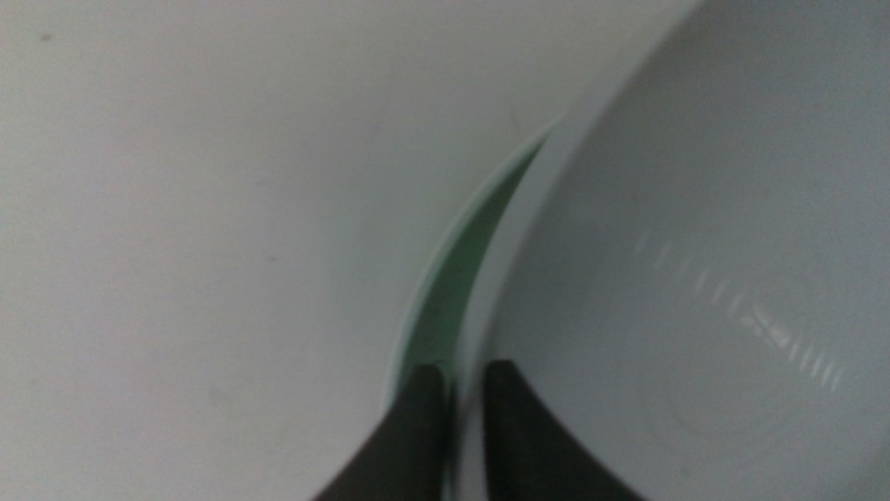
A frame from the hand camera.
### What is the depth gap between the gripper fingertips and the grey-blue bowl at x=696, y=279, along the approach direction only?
49 mm or so.

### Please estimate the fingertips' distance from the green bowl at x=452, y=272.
The fingertips are 54 mm from the green bowl at x=452, y=272.

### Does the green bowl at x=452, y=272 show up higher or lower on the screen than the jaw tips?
In the image, the green bowl at x=452, y=272 appears higher than the jaw tips.

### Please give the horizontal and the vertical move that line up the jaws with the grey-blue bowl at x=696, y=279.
Slide 61 mm to the right and 7 mm up.

